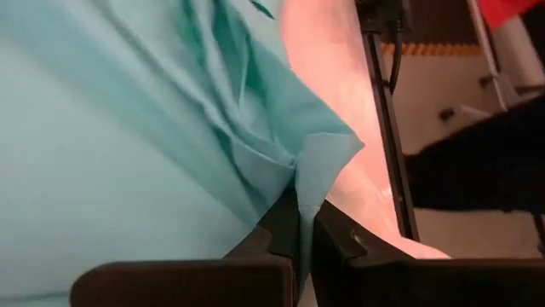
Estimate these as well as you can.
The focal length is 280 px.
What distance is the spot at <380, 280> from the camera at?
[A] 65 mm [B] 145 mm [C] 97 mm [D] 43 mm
D
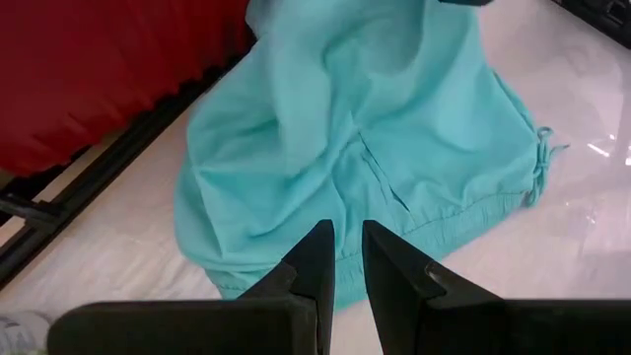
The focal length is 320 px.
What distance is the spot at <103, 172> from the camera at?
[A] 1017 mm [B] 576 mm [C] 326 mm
C
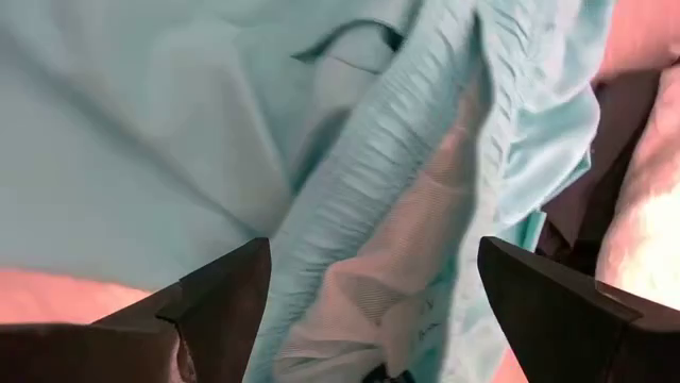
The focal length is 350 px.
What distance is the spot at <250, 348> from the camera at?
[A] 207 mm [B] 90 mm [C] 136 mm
B
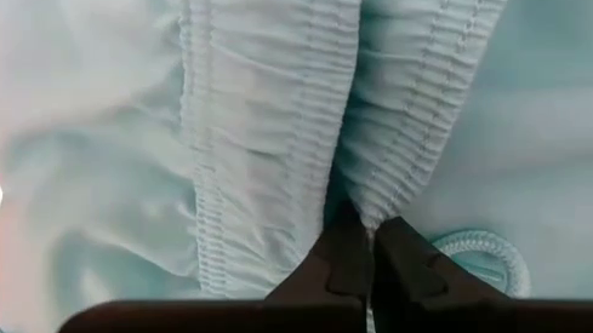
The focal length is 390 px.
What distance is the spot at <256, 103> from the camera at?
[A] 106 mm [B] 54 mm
A
